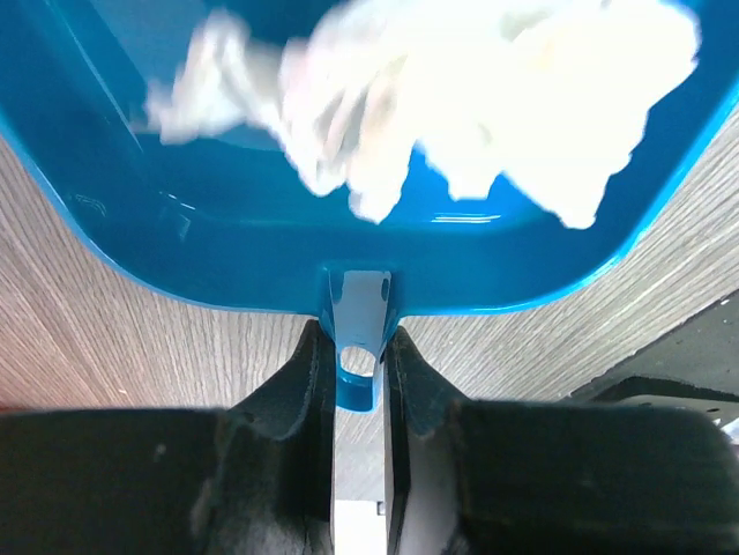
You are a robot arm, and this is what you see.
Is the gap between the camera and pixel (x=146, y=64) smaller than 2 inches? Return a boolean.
false
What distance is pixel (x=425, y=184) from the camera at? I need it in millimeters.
110 millimeters
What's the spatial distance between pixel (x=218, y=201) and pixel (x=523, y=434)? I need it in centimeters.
10 centimeters
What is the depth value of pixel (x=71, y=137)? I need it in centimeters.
9 centimeters
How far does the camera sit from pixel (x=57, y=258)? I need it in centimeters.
13 centimeters
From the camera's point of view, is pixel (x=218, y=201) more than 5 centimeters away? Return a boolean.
true
